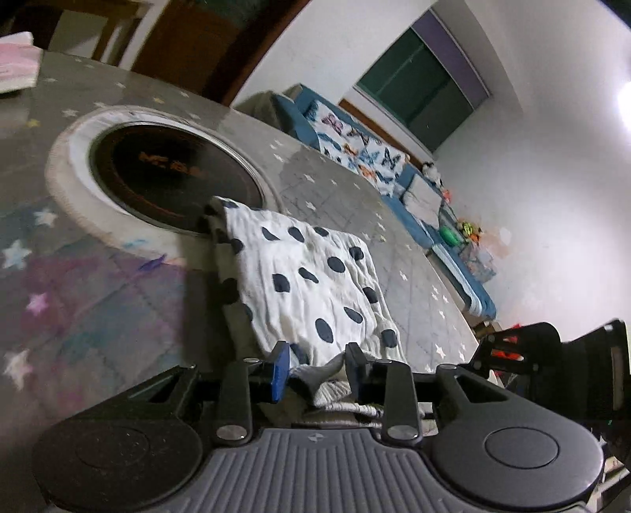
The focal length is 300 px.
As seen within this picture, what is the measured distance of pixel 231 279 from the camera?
212 mm

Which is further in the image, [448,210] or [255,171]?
[448,210]

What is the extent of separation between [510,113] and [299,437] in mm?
4268

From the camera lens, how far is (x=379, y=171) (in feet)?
8.244

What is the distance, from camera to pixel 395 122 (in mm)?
2938

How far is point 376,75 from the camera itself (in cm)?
263.3

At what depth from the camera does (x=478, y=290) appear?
8.426 feet

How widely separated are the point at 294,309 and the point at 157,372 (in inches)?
4.14

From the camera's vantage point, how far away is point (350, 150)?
225.8 cm

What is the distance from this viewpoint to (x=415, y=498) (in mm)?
41

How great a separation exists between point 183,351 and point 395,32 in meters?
2.668

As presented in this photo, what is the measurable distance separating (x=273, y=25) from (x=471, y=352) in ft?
7.750

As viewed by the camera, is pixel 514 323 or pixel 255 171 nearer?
pixel 255 171

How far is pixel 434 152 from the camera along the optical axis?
362.1 centimetres

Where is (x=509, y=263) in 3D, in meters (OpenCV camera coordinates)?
(2.095, -0.150, 2.736)

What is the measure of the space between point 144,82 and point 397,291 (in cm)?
61.8

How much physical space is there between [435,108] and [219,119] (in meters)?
3.618

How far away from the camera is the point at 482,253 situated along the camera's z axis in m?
2.777

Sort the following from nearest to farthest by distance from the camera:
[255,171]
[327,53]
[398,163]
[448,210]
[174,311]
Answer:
[174,311]
[255,171]
[327,53]
[398,163]
[448,210]

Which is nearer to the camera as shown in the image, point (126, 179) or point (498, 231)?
point (126, 179)

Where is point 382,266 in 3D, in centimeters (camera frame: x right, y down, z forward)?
(10.6, -1.7, 47.8)

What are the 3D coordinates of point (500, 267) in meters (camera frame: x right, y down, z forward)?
(2.019, -0.108, 2.809)

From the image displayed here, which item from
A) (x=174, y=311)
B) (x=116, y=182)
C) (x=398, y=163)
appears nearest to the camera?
(x=174, y=311)
